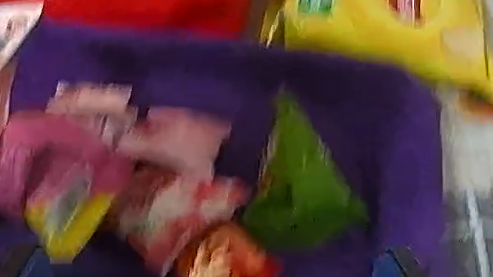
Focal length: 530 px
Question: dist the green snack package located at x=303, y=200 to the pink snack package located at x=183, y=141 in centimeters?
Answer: 7.5

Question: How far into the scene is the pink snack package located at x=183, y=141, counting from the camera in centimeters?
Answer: 29.4

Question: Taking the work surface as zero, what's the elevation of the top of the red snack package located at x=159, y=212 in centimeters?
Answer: 3.3

